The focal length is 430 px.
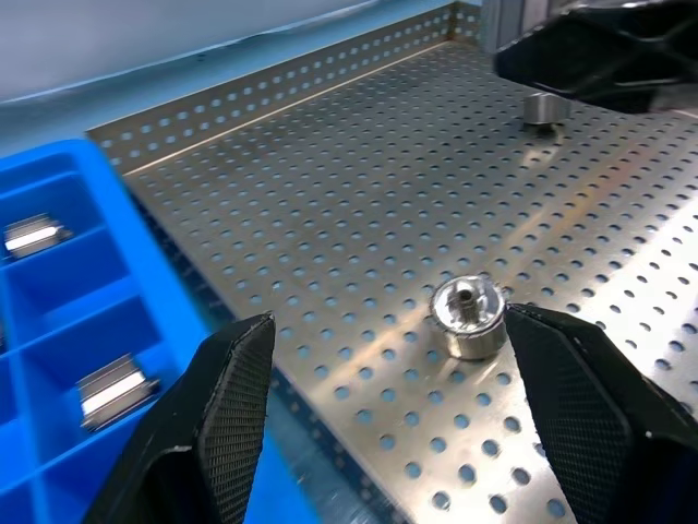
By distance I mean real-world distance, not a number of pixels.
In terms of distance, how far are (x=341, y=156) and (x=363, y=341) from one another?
174 millimetres

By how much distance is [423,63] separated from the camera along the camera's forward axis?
1.492 feet

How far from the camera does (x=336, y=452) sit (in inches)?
7.05

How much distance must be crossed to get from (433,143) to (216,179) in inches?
6.85

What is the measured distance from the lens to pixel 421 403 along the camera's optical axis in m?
0.195

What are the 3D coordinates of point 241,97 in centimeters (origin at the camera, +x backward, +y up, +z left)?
(-37.8, 14.9, 9.6)

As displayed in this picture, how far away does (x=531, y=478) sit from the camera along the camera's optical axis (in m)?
0.171

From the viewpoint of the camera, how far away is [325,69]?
1.369 ft

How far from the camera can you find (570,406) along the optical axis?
0.075 m

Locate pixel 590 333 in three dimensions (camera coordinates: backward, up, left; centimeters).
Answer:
(-7.9, -1.3, -4.5)

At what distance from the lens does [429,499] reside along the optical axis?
0.166m

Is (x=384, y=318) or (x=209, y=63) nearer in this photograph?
(x=384, y=318)

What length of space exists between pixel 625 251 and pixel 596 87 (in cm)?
16.5

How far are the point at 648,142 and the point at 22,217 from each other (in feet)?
1.450

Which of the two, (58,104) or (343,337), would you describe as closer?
(343,337)

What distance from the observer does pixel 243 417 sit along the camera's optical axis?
0.080 metres

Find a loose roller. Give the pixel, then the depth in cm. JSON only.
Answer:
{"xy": [469, 318], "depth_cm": 20.4}

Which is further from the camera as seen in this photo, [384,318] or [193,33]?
[193,33]
